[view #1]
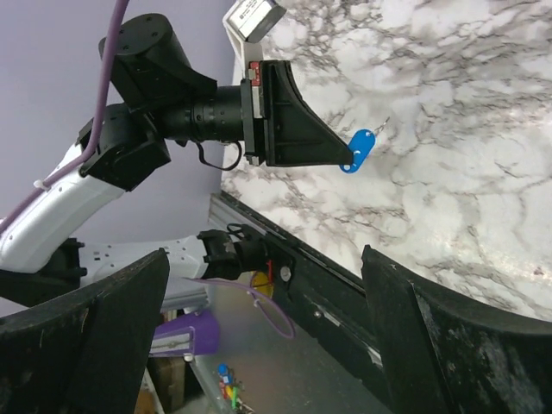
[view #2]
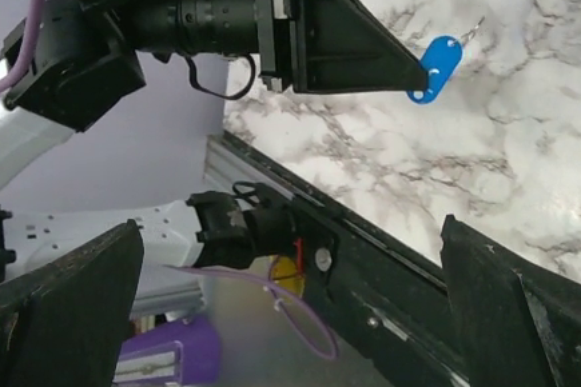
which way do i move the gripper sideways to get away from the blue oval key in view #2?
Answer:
Left.
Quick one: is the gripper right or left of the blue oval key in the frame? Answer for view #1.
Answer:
Left.
